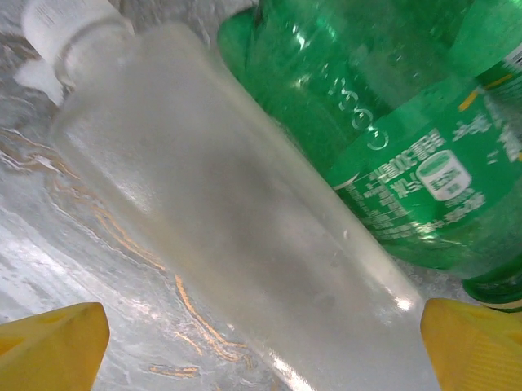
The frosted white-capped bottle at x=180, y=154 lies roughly 2 inches from the fingertips.
